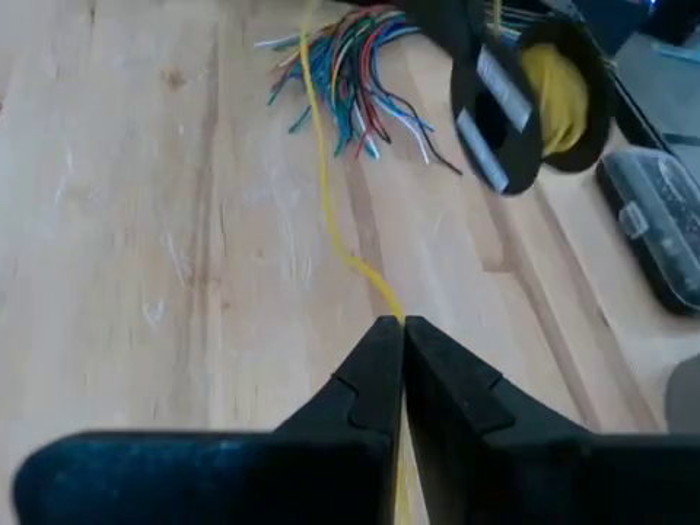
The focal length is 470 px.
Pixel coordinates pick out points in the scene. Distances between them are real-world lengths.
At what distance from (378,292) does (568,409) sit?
134 mm

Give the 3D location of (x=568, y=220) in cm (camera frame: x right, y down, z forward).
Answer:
(17.7, -3.4, 37.8)

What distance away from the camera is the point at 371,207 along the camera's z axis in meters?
0.328

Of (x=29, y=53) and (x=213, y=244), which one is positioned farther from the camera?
(x=29, y=53)

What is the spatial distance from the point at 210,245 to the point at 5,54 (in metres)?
0.203

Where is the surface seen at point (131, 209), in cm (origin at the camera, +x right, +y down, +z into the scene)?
(-12.8, -3.1, 27.9)

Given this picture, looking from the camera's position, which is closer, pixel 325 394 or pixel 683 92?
pixel 325 394

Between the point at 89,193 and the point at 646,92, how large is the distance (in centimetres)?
275.2

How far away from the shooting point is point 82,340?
0.760 ft

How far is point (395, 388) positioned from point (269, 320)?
7.85 inches

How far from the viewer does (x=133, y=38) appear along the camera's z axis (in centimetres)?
35.9

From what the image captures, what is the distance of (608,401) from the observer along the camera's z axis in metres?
0.292

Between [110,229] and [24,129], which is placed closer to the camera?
[110,229]

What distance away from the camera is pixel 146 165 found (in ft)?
0.979

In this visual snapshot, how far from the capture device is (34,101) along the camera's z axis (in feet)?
0.994

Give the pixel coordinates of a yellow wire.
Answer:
(388, 292)

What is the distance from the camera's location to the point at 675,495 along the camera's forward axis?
3.4 centimetres

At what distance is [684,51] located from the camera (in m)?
2.667
